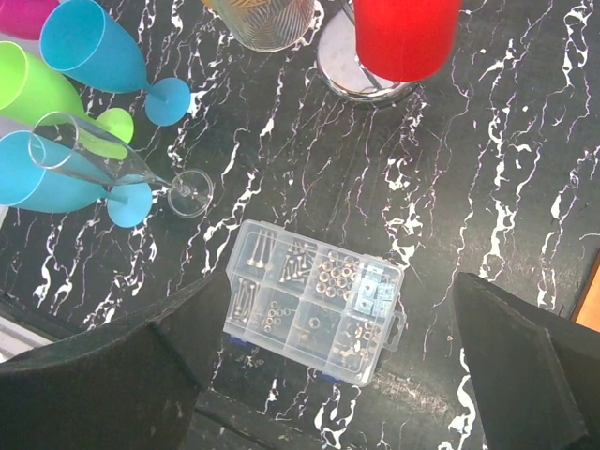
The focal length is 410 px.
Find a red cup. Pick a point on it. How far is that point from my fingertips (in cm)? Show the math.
Where the fingertips would meet: at (340, 281), depth ≈ 14.9 cm
Red cup: at (407, 28), depth ≈ 27.7 cm
Ahead = object depth − fingertip depth = 27.7 − 14.9 = 12.8 cm
Right of the fingertips ≈ 4.4 cm
Down from the fingertips ≈ -15.7 cm
Straight-line distance = √(ahead² + right² + down²) = √(12.8² + 4.4² + (-15.7)²) = 20.7 cm
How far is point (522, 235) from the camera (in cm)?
45.5
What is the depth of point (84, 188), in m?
0.46
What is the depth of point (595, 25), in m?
0.47
